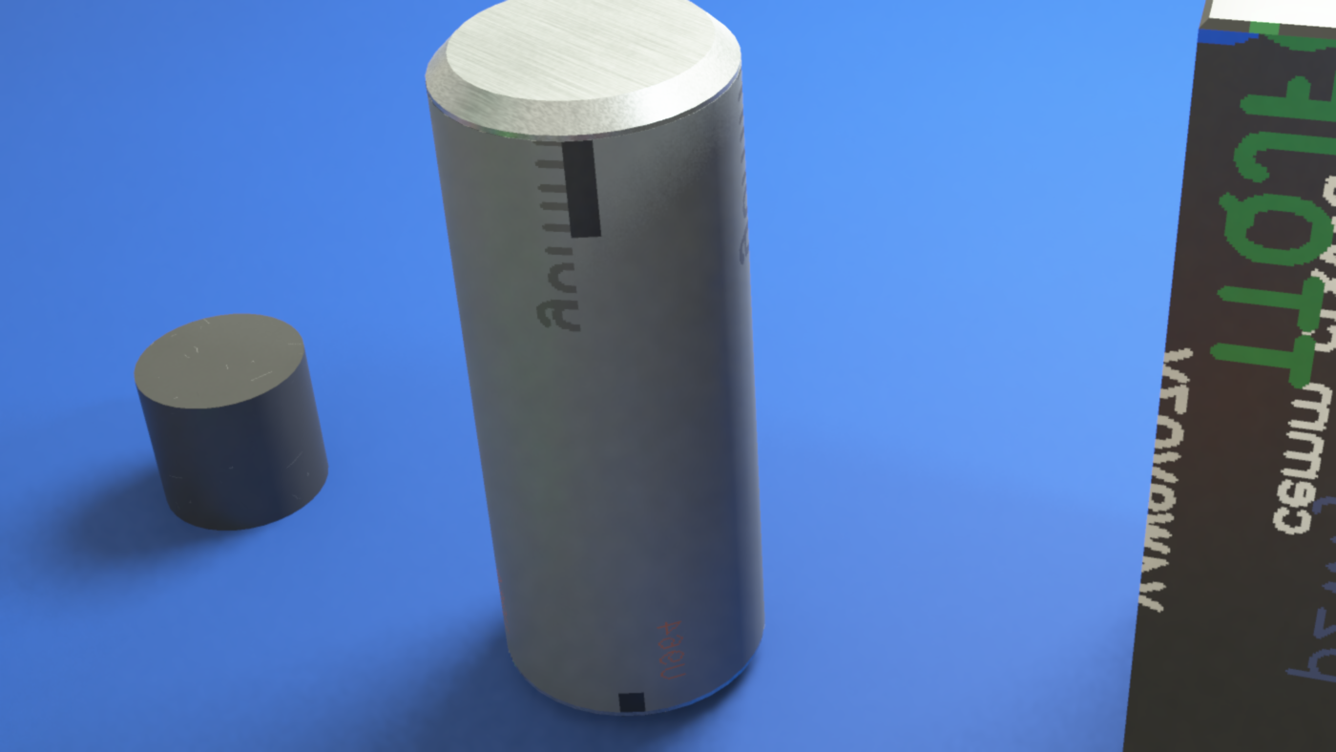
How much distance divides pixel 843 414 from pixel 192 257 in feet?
0.645

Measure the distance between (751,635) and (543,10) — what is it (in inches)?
5.10

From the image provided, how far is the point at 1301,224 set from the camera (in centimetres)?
17.8

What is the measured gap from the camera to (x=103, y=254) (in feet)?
1.767

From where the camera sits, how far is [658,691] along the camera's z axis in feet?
1.205

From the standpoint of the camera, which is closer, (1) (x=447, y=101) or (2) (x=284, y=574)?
(1) (x=447, y=101)

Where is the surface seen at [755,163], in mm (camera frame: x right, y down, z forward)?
(26, -62, 559)

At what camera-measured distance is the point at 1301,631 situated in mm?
205

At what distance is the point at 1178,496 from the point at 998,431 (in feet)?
0.807

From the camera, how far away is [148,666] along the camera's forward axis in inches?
15.60

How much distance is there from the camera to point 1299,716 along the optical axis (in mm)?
211

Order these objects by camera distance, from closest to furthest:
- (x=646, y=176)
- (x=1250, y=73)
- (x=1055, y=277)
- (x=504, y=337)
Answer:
(x=1250, y=73) < (x=646, y=176) < (x=504, y=337) < (x=1055, y=277)

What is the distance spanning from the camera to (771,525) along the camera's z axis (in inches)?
16.61

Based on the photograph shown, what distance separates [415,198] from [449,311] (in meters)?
0.064

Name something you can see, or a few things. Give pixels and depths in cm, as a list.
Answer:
- cylinder (233, 421): 41.6 cm

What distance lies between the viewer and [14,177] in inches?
22.83

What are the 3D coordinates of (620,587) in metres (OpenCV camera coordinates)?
(-0.009, 0.039, 0.352)

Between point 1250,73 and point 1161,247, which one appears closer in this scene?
point 1250,73
